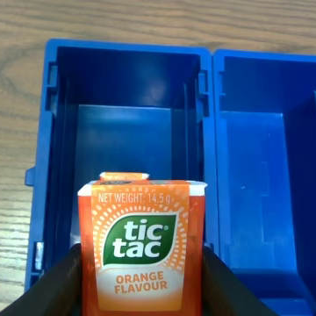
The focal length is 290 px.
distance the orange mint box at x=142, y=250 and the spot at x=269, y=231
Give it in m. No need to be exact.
roughly 0.19 m
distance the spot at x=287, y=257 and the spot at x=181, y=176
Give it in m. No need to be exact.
roughly 0.11 m
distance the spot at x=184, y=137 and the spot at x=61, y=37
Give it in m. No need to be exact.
roughly 0.15 m
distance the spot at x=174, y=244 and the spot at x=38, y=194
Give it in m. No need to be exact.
roughly 0.09 m
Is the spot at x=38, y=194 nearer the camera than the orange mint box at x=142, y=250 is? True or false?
false
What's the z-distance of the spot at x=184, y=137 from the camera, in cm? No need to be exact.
I'd say 20 cm.
